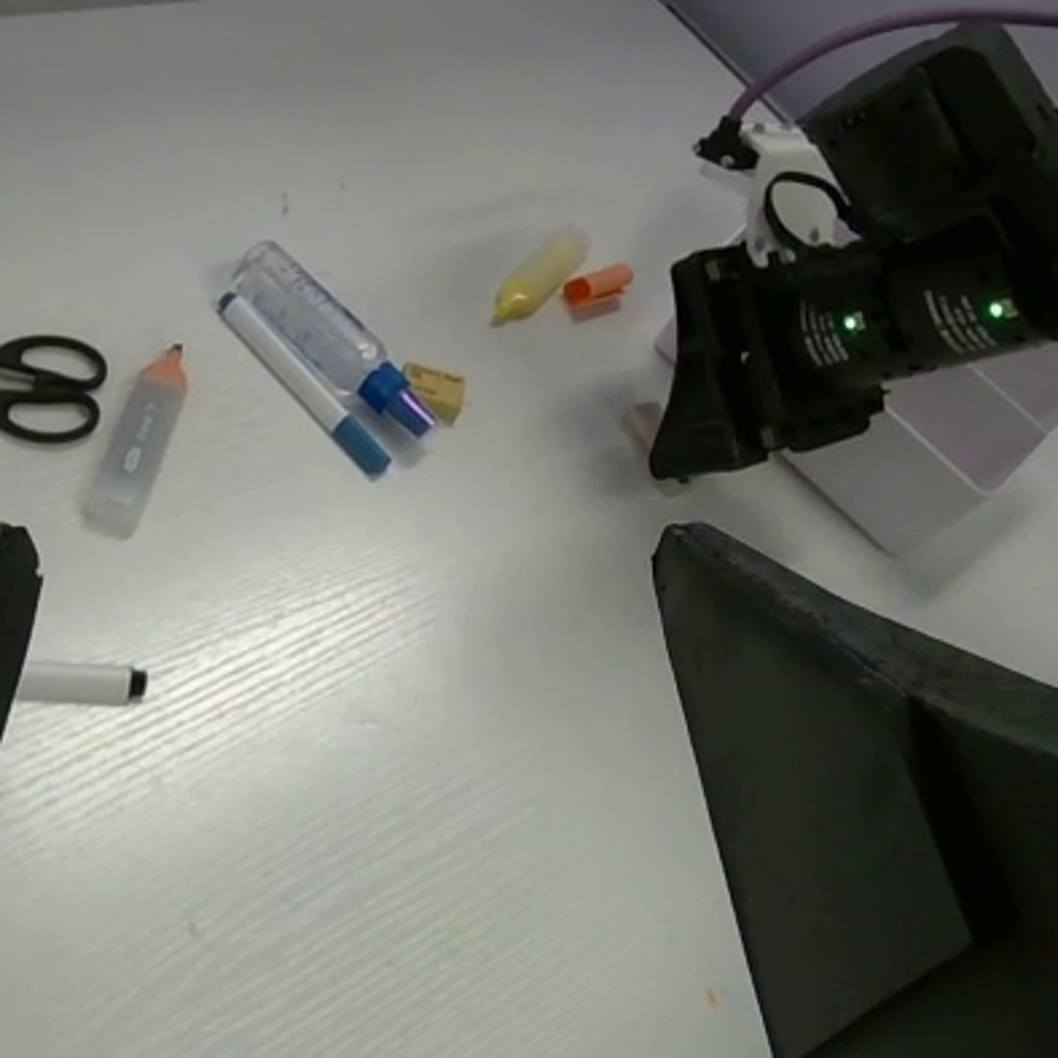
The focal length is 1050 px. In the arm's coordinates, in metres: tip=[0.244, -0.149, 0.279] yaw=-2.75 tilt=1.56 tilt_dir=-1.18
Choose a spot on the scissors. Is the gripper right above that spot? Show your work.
Scissors: at (4, 385)
Going straight down, the gripper lands at: (140, 958)
Offset right in the picture ≈ -0.093 m
Offset up in the picture ≈ 0.227 m
Picture right, in the arm's axes = (cos(yaw), sin(yaw)) = (cos(-2.75), sin(-2.75)) = (-0.924, -0.382)
Picture up, in the arm's axes = (-sin(yaw), cos(yaw)) = (0.382, -0.924)
Move = offset right × picture right + offset up × picture up = -0.093 × (-0.924, -0.382) + 0.227 × (0.382, -0.924) = (0.173, -0.174) m
New position = tip + move = (0.244, -0.149) + (0.173, -0.174) = (0.417, -0.323) m
Distance to move = √(0.173² + (-0.174)²) = 0.245 m
Lined up (within 0.02 m)? 0.245 ≥ 0.02, so no
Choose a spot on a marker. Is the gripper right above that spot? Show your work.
Marker: at (283, 361)
Going straight down, the gripper lands at: (140, 958)
Offset right in the picture ≈ 0.030 m
Offset up in the picture ≈ 0.270 m
Picture right, in the arm's axes = (cos(yaw), sin(yaw)) = (cos(-2.75), sin(-2.75)) = (-0.924, -0.382)
Picture up, in the arm's axes = (-sin(yaw), cos(yaw)) = (0.382, -0.924)
Move = offset right × picture right + offset up × picture up = 0.030 × (-0.924, -0.382) + 0.270 × (0.382, -0.924) = (0.075, -0.261) m
New position = tip + move = (0.244, -0.149) + (0.075, -0.261) = (0.319, -0.410) m
Distance to move = √(0.075² + (-0.261)²) = 0.272 m
Lined up (within 0.02 m)? 0.272 ≥ 0.02, so no
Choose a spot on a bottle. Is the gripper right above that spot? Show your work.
Bottle: at (272, 280)
Going straight down, the gripper lands at: (140, 958)
Offset right in the picture ≈ 0.019 m
Offset up in the picture ≈ 0.305 m
Picture right, in the arm's axes = (cos(yaw), sin(yaw)) = (cos(-2.75), sin(-2.75)) = (-0.924, -0.382)
Picture up, in the arm's axes = (-sin(yaw), cos(yaw)) = (0.382, -0.924)
Move = offset right × picture right + offset up × picture up = 0.019 × (-0.924, -0.382) + 0.305 × (0.382, -0.924) = (0.099, -0.289) m
New position = tip + move = (0.244, -0.149) + (0.099, -0.289) = (0.343, -0.438) m
Distance to move = √(0.099² + (-0.289)²) = 0.305 m
Lined up (within 0.02 m)? 0.305 ≥ 0.02, so no
